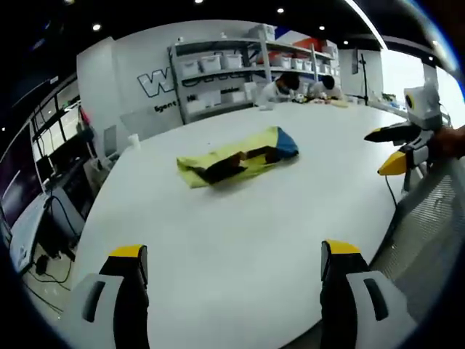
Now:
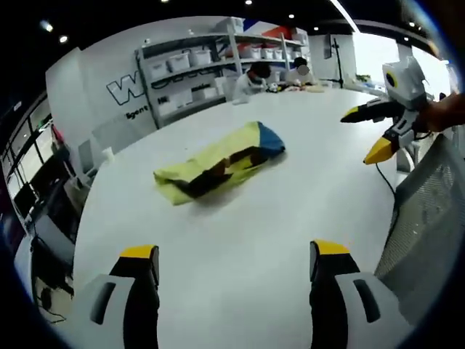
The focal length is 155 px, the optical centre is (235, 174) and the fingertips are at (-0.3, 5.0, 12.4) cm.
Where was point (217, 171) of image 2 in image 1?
[232, 162]
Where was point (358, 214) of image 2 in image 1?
[361, 218]
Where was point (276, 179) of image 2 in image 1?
[289, 178]
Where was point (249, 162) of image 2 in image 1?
[264, 159]
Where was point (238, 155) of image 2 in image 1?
[255, 153]
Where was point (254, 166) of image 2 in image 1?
[268, 163]
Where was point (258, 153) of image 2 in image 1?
[273, 152]
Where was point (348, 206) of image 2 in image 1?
[352, 210]
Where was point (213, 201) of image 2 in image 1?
[228, 188]
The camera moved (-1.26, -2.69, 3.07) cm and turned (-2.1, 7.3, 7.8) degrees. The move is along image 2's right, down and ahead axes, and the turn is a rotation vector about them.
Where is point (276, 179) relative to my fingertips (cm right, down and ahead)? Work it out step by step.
Match in image 1: (289, 178)
Lens distortion: too large to triangulate
Depth ≈ 29.6 cm
Right of the camera ≈ 8.0 cm
Down from the camera ≈ 1.2 cm
From the fingertips = (right, down, depth) − fingertips = (8.0, 1.2, 29.6) − (-0.3, 5.0, 12.4) = (8.3, -3.8, 17.2) cm
If I closed now, would that point be between the fingertips? no
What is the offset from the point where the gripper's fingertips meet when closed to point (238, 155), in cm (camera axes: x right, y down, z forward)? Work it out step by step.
Match in image 1: (255, 153)
Lens distortion: small
Corrected for the turn = (255, 153) rotated by (2.1, -7.3, -7.8) degrees = (232, 146)
Disparity in y = 146 − 155 = -9 px, too small to triangulate
Depth ≈ 32.6 cm
Right of the camera ≈ 0.7 cm
Down from the camera ≈ -3.8 cm
From the fingertips = (right, down, depth) − fingertips = (0.7, -3.8, 32.6) − (-0.3, 5.0, 12.4) = (1.0, -8.8, 20.2) cm
If I closed now, would that point be between the fingertips? no
